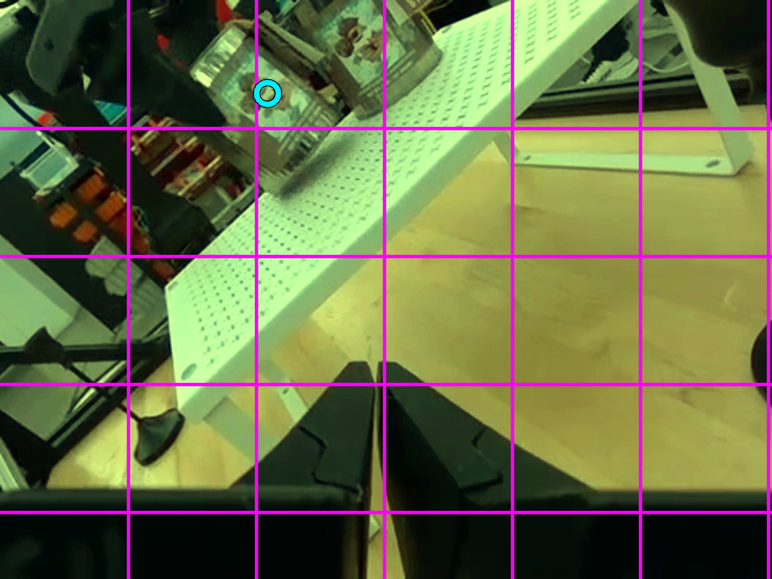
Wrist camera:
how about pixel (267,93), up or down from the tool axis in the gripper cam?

Up.

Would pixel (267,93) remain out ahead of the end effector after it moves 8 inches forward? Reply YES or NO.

YES.

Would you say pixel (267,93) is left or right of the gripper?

Left.

